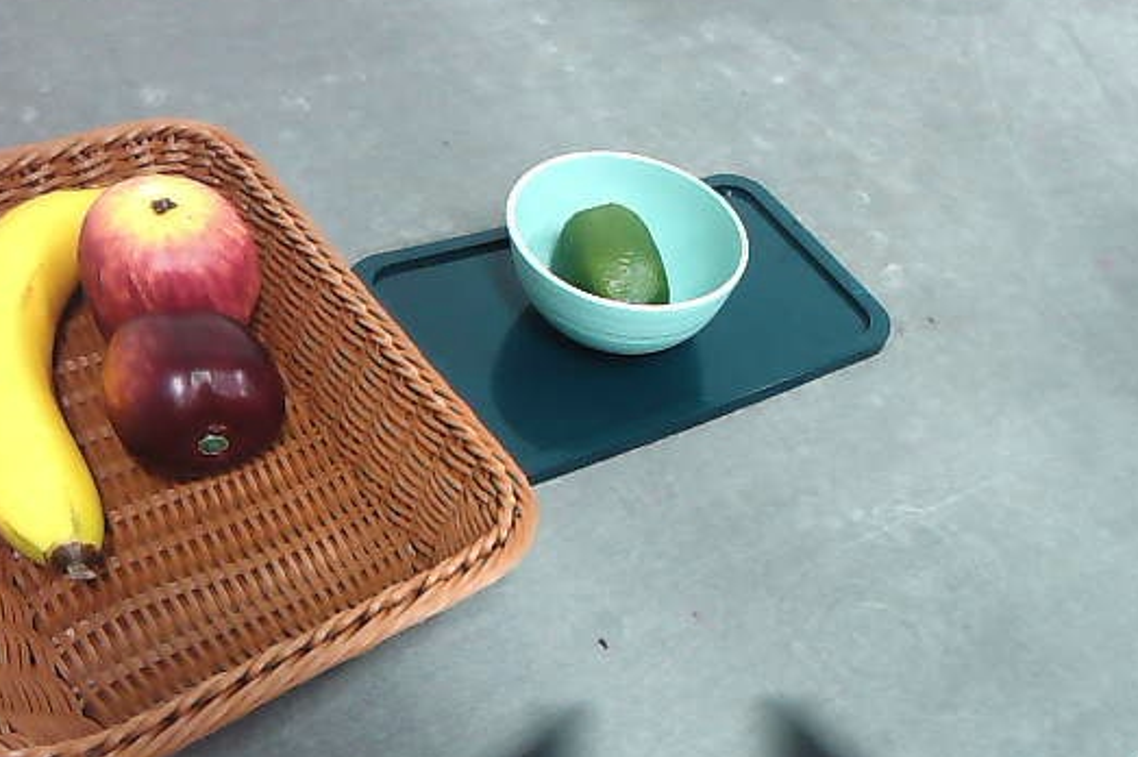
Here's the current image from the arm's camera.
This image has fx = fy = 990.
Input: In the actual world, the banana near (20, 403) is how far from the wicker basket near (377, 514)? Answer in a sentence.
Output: The estimated distance from the wicker basket near (377, 514) to the banana near (20, 403) is 13.2 centimetres.
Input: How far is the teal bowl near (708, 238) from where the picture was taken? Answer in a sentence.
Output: Looking through the camera, the teal bowl near (708, 238) is about 51.1 centimetres away.
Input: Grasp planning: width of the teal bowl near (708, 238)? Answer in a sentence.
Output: For the teal bowl near (708, 238), the width is 11.7 centimetres.
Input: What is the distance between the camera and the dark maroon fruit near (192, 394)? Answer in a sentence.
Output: The distance between the lens and the dark maroon fruit near (192, 394) is 36.8 centimetres.
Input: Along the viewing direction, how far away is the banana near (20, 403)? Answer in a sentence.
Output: The banana near (20, 403) has a depth from the camera of 36.5 centimetres.
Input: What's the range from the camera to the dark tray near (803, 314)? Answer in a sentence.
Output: The distance between the lens and the dark tray near (803, 314) is 55.2 centimetres.
